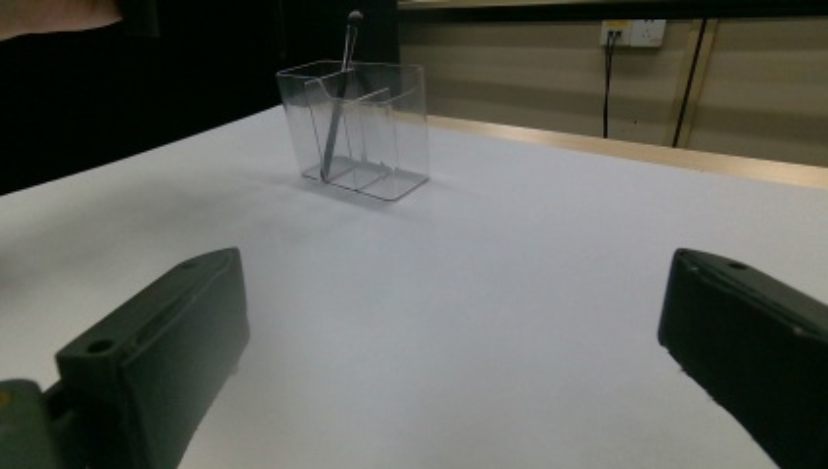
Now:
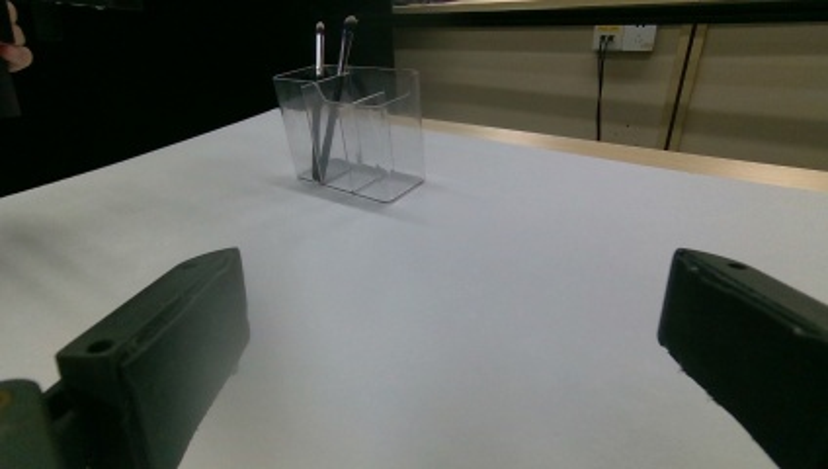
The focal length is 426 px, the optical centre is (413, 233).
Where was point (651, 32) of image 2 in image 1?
[660, 26]
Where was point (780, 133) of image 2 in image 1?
[791, 130]
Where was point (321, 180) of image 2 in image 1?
[325, 178]
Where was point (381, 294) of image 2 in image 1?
[385, 294]
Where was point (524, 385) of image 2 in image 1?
[531, 391]
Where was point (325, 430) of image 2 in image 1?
[326, 436]
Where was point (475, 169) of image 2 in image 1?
[481, 166]
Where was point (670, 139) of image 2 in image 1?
[678, 136]
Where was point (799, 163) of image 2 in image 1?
[811, 160]
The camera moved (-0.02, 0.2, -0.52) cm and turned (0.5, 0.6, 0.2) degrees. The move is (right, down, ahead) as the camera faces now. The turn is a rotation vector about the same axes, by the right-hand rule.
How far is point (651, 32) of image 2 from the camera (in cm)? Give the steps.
Same point in image 1: (660, 26)
Lens distortion: small
With the camera's turn undone = (660, 26) rotated by (-0.5, -0.6, -0.2) degrees = (652, 31)
Parallax in x = 652 − 651 = 1 px, too small to triangulate
Depth ≈ 121.4 cm
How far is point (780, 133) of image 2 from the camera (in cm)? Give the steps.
Same point in image 1: (791, 130)
Lens distortion: small
With the camera's turn undone = (791, 130) rotated by (-0.5, -0.6, -0.2) degrees = (782, 134)
Parallax in x = 782 − 780 = 2 px, too small to triangulate
Depth ≈ 118.7 cm
